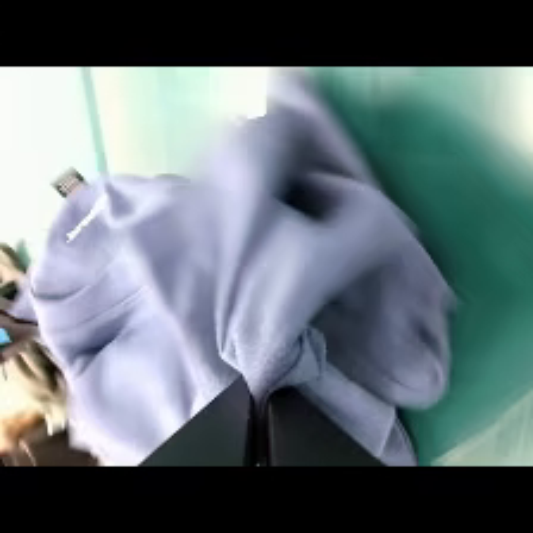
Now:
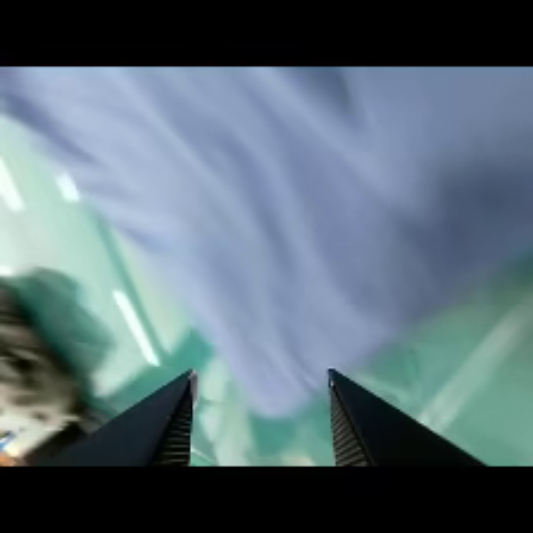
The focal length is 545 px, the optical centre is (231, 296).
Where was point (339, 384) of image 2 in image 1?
on the gripper
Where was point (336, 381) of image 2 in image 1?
on the gripper
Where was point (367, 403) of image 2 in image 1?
on the gripper
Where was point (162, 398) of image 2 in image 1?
on the gripper
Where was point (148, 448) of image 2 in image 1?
on the gripper
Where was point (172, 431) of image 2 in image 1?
on the gripper
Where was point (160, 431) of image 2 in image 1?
on the gripper
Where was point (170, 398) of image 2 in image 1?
on the gripper
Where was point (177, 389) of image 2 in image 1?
on the gripper
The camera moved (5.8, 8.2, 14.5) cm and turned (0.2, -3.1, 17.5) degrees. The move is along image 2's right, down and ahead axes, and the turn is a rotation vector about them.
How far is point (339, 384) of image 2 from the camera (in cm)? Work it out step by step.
Same point in image 1: it moves with the camera, so can't triangulate
Estimated depth ~ 17.9 cm
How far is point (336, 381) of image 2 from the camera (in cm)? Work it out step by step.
Same point in image 1: it moves with the camera, so can't triangulate
Estimated depth ~ 18.1 cm
